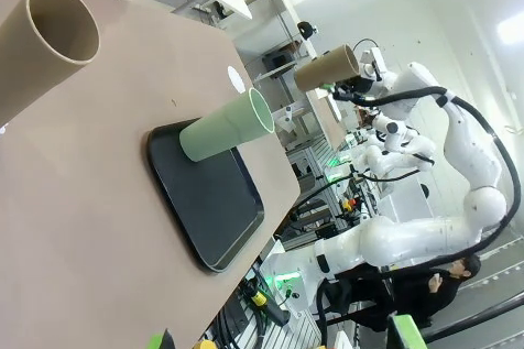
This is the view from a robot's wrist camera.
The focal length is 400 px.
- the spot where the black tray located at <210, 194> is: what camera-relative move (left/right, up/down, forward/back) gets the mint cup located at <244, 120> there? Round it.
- left by 0.07m, down by 0.12m, forward by 0.09m
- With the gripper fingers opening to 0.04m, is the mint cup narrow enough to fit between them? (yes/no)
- no
